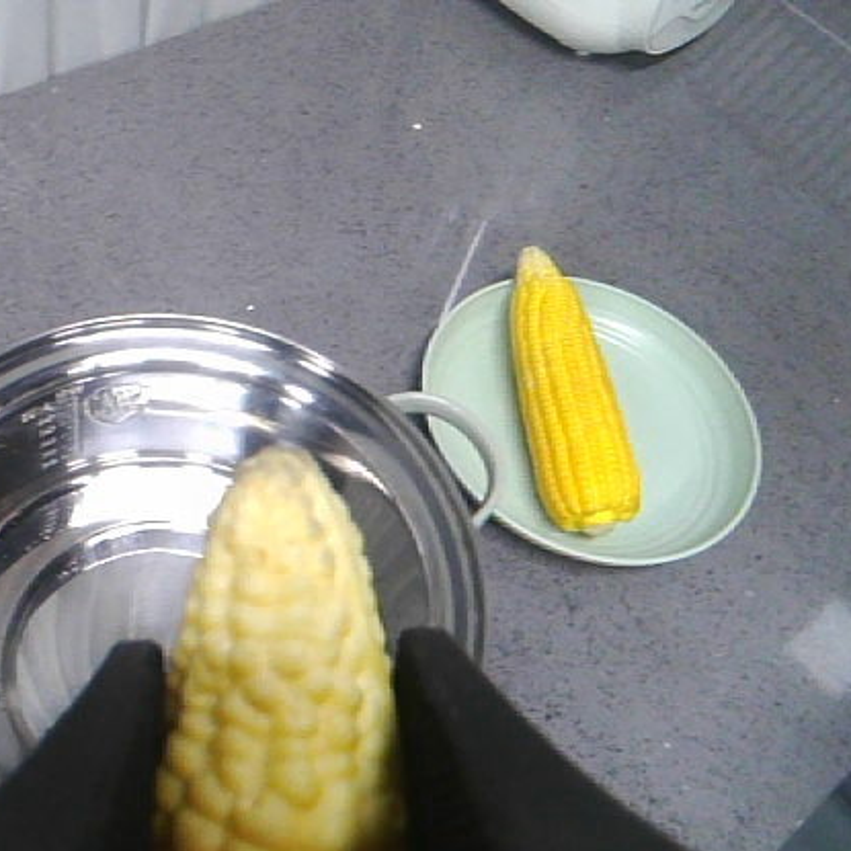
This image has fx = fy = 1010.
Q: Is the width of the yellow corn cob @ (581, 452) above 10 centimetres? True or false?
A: False.
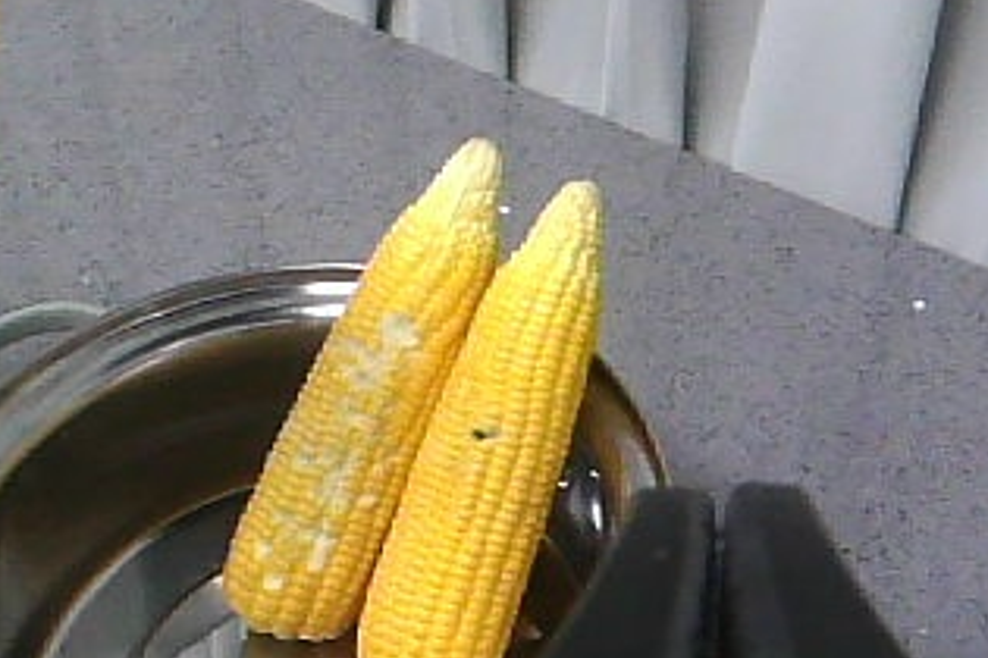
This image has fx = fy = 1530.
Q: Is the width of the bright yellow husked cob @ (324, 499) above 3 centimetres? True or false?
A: True.
